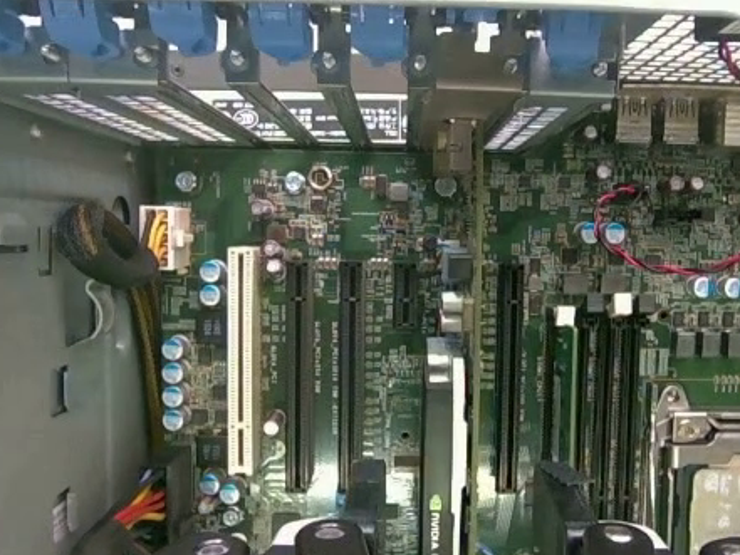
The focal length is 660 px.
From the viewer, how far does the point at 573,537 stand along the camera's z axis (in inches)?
4.09

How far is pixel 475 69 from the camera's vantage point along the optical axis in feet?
0.47

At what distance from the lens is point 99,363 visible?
0.23 meters

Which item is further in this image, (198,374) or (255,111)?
(198,374)

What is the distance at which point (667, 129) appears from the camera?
23.5 cm

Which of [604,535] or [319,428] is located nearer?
[604,535]

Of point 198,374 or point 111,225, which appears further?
point 198,374

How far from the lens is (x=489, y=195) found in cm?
25.6

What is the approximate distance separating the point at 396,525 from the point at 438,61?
0.19 m

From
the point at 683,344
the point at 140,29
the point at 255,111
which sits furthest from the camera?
the point at 683,344

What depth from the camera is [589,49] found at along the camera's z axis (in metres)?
0.13

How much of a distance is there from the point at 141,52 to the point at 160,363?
0.15m

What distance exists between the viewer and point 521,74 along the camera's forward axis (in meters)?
0.14

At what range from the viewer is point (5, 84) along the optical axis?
0.16m

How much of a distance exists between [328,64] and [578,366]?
162 mm

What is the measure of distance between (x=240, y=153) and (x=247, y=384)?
89mm

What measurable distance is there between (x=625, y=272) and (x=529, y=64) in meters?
0.14

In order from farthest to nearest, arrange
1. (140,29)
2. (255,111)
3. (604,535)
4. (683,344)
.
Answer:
(683,344) → (255,111) → (140,29) → (604,535)

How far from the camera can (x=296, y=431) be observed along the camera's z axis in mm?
264

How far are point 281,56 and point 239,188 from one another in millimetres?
123

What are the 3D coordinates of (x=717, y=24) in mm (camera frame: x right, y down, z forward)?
(66, -48, 119)

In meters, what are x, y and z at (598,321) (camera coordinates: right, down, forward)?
(0.087, 0.017, 0.244)

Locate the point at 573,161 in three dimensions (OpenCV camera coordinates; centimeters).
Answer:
(8.0, -4.6, 25.4)
